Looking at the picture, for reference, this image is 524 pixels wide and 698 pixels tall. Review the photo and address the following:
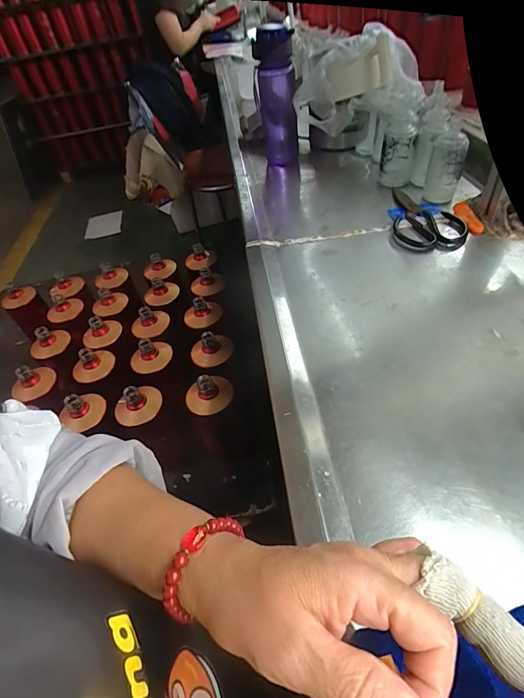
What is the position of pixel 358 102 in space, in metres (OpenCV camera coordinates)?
(0.185, -0.475, 0.720)

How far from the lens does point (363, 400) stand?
0.77 meters

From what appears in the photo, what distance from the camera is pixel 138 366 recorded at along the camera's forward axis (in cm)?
69.0

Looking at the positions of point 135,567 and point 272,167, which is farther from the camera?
point 272,167

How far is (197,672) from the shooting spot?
251mm

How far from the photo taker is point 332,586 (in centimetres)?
16.1

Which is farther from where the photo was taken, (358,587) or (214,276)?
(214,276)

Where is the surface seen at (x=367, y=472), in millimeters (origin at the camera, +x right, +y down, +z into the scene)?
(92, 108, 325)

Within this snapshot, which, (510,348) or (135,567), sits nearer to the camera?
(135,567)

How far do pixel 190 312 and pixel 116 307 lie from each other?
0.19 m

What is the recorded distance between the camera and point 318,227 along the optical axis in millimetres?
625

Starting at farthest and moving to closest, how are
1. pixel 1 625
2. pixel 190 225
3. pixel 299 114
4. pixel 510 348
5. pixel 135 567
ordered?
pixel 190 225
pixel 299 114
pixel 510 348
pixel 135 567
pixel 1 625

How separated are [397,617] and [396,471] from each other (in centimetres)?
17.9

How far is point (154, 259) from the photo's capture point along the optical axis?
888 mm

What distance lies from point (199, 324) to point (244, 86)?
3.126 feet

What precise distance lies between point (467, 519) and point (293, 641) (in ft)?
0.66

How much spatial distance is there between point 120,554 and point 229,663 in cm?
13.0

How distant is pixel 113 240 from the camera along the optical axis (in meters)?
2.20

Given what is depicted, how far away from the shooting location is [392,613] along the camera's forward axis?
15.5 centimetres

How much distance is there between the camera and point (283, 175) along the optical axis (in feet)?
2.60

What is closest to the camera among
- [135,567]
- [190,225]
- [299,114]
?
[135,567]

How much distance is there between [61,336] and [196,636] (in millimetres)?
691

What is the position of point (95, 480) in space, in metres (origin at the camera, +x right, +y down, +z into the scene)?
(-0.113, 0.090, 0.255)
